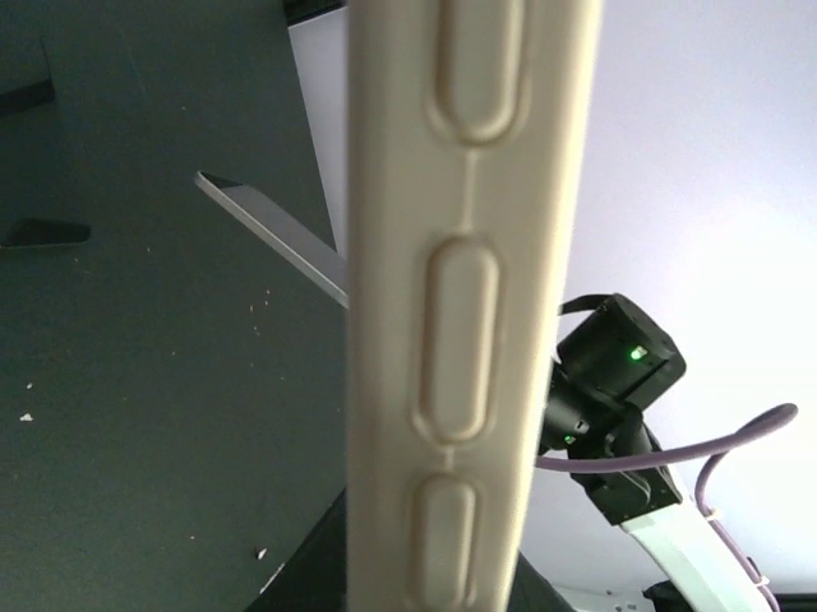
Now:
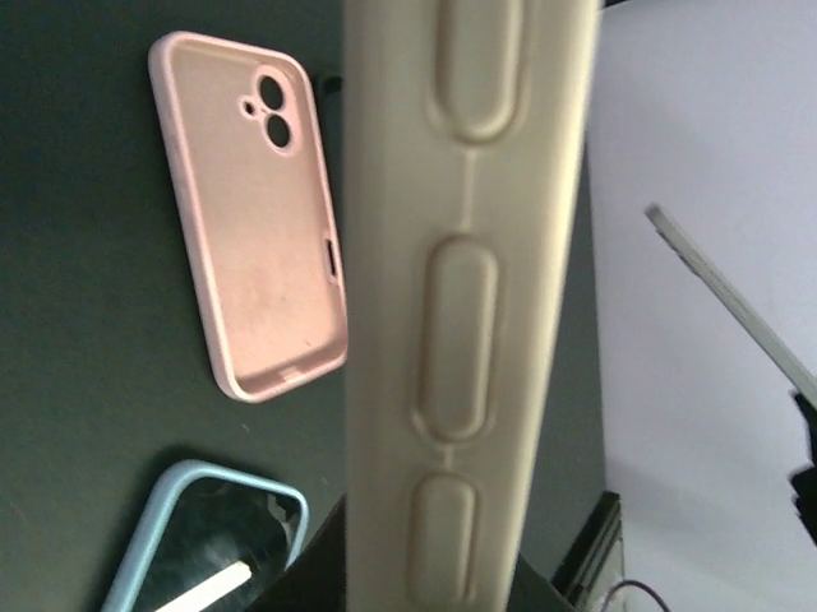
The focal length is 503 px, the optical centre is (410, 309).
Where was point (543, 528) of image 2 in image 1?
[301, 469]
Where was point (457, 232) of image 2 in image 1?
moved
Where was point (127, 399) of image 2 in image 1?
out of view
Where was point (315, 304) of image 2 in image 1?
out of view
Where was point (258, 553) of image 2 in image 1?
out of view
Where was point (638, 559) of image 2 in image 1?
hidden
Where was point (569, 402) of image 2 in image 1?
[319, 356]
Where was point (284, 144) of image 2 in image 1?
out of view
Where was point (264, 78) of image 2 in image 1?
out of view
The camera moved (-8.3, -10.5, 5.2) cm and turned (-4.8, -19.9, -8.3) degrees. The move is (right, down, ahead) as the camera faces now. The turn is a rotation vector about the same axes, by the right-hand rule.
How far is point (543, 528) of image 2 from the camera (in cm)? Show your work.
In image 1: (301, 469)
Lens distortion: small
With the camera's turn undone = (301, 469) rotated by (4.8, 19.9, 8.3) degrees = (460, 417)
Shift in y = 417 - 528 = -111 px
Pixels from centre = 417 - 309 = 108 px
Depth = (focal length * move down - pixels from centre * move ahead) / shift = (503 * (-10.5) - 108 * 5.2) / (-111) = (-5281.5 - 561.6) / (-111) = -5843.1 / (-111) = 52.6 cm
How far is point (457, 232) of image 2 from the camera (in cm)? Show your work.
In image 1: it moved, so can't triangulate
Depth by eye ≈ 4.5 cm
